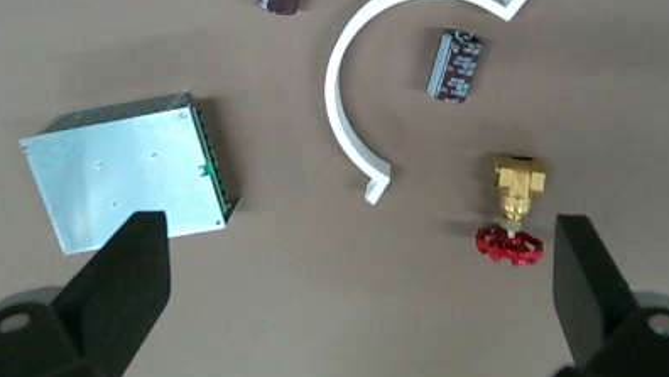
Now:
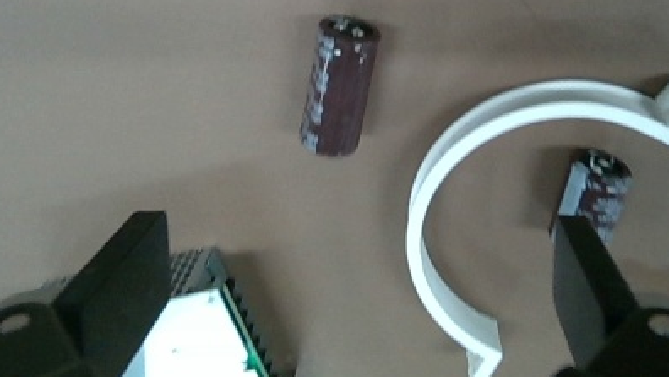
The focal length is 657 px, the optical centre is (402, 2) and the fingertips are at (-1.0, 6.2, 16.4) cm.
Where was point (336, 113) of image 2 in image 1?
out of view
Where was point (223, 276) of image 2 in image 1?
[193, 105]
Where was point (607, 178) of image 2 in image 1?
[465, 42]
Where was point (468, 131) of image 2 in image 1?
[375, 3]
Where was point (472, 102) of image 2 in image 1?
out of view
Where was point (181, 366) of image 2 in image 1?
[157, 167]
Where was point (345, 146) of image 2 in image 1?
[287, 9]
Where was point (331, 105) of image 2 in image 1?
out of view
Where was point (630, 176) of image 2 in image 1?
[482, 45]
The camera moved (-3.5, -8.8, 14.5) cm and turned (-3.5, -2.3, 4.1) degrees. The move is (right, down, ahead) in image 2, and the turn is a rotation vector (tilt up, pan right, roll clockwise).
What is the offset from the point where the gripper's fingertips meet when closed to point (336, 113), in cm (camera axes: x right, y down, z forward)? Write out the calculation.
Same point in image 1: out of view, so can't triangulate
Depth by eye ≈ 30.3 cm
Right of the camera = (x - centre x) · depth / focal length = (336 - 402) · 30.3 / 657 = -3.0 cm
Down from the camera = (y - centre y) · depth / focal length = (113 - 2) · 30.3 / 657 = 5.1 cm
Offset = (right, down, depth) - fingertips = (-3.0, 5.1, 30.3) - (-1.0, 6.2, 16.4) = (-2.0, -1.1, 13.9) cm
Between the fingers? no
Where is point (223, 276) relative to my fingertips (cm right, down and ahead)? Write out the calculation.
Same point in image 1: (193, 105)
Lens distortion: small
With the camera's turn undone = (193, 105) rotated by (3.5, 2.3, -4.1) degrees = (230, 77)
Shift in y = 77 - 276 = -199 px
Pixels from centre = 77 - 2 = 75 px
Depth = (focal length · move down - pixels from centre · move ahead) / shift = (657 · (-8.8) - 75 · 14.5) / (-199) = (-5781.6 - 1087.5) / (-199) = -6869.1 / (-199) = 34.5 cm
Right of the camera ≈ -9.5 cm
Down from the camera ≈ 14.5 cm
Offset = (right, down, depth) - fingertips = (-9.5, 14.5, 34.5) - (-1.0, 6.2, 16.4) = (-8.5, 8.3, 18.1) cm
Between the fingers? no
